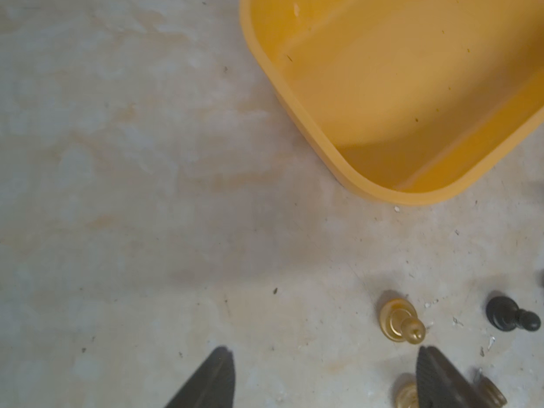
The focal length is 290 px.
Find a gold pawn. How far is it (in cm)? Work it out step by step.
Pixel: (402, 322)
Edge pixels: (383, 333), (417, 314)
Apparent size = √((417 - 383)² + (333 - 314)²) = 39 px
Real size ≈ 2.4 cm
Depth = focal length × real size / apparent size = 290 × 2.4 / 39 = 17.8 cm
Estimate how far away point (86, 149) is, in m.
0.202
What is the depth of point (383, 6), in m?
0.233
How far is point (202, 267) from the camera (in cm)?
19.3
